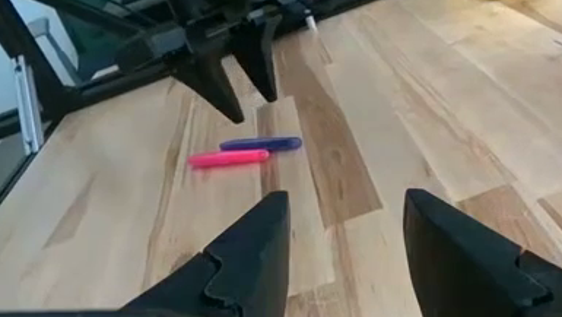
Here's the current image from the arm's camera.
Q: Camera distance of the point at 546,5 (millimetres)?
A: It's about 490 millimetres away.
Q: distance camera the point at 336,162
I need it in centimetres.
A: Around 39.3 centimetres.
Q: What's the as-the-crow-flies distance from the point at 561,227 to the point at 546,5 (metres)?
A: 0.333 metres or so.
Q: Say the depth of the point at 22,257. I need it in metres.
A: 0.449 metres, roughly.
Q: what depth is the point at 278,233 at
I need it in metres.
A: The depth is 0.086 metres.
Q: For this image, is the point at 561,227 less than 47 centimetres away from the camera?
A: Yes
